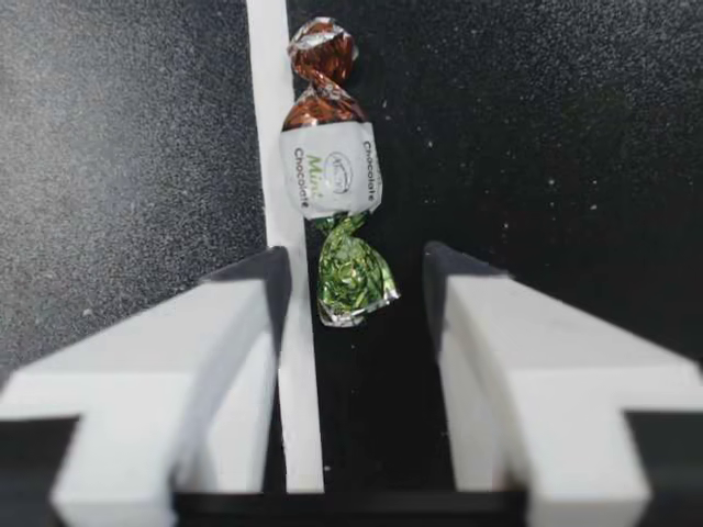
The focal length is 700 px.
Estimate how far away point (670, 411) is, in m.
0.062
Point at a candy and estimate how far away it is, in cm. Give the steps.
Position in the image: (327, 143)
Opposite edges: (285, 180), (377, 164)
Span in the image = √((377 − 285)² + (180 − 164)²) = 93 px
Actual span ≈ 1.9 cm
Distance = focal length × actual span ÷ span in the image = 700 × 1.9 ÷ 93 = 14.3 cm
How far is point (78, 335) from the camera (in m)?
0.161
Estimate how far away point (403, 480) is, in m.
0.164
